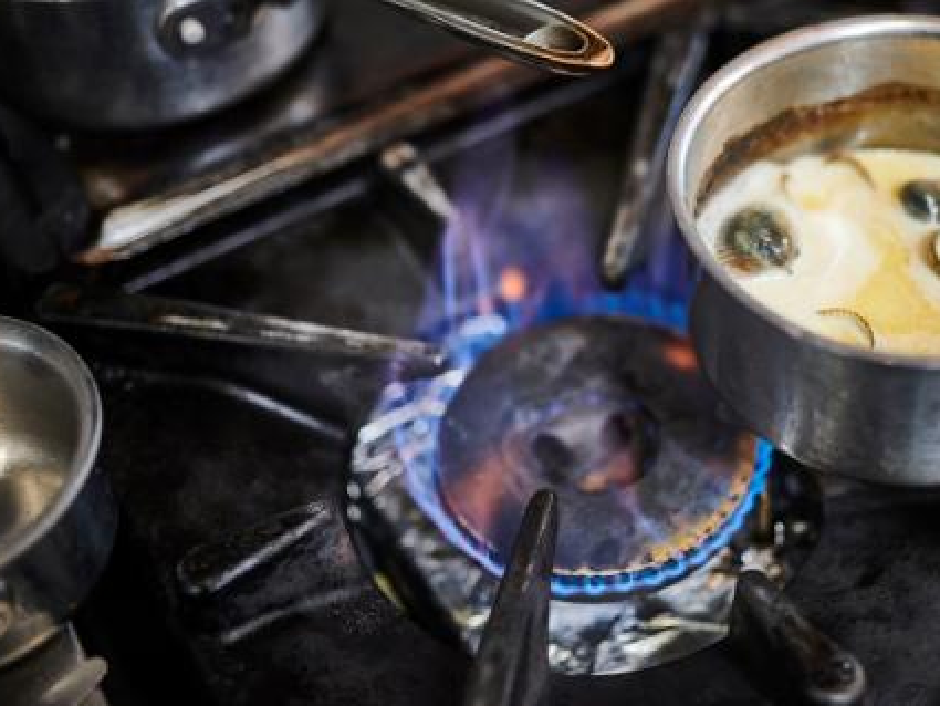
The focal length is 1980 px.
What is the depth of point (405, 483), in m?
0.642
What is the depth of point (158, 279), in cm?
69.5
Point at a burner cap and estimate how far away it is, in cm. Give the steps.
Location: (600, 454)
Edges: (450, 406), (750, 503)
Apparent size = √((750 − 450)² + (503 − 406)²) = 315 px
Actual size ≈ 10.3 cm
Distance = focal length × actual size ÷ apparent size = 1980 × 10.3 ÷ 315 = 64.7 cm
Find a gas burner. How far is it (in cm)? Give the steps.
Location: (618, 596)
Edges: (352, 459), (817, 530)
Apparent size = √((817 − 352)² + (530 − 459)²) = 470 px
Actual size ≈ 15.0 cm
Distance = focal length × actual size ÷ apparent size = 1980 × 15.0 ÷ 470 = 63.2 cm
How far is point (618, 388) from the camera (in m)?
0.665
